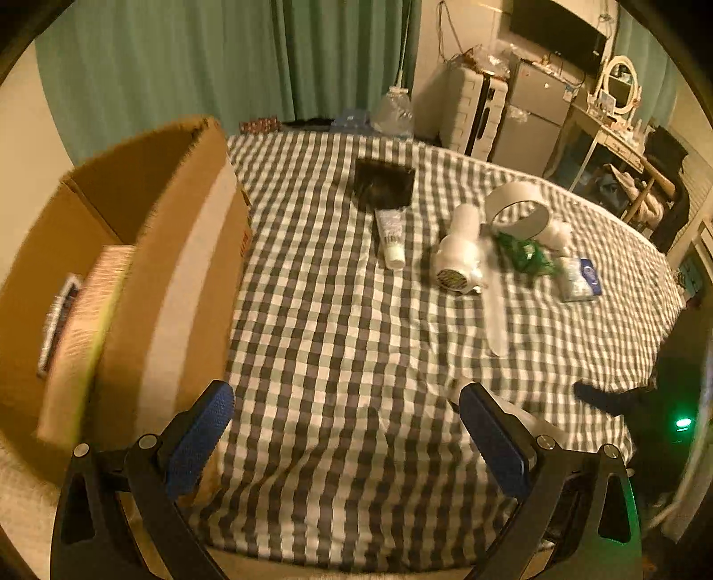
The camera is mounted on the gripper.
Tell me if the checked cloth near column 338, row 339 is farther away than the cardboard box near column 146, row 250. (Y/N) Y.
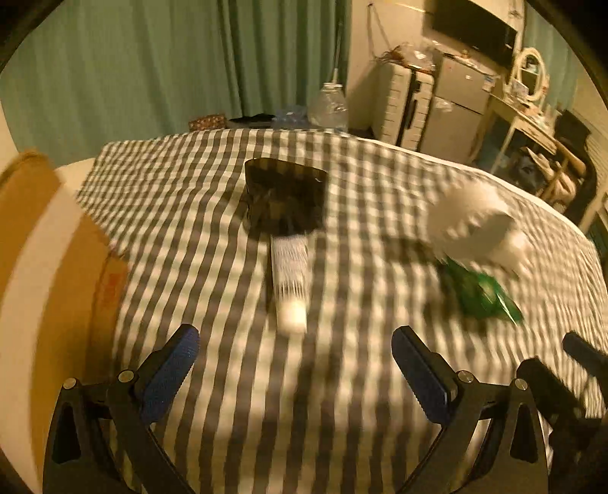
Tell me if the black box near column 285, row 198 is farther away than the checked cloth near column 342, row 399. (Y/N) Y.
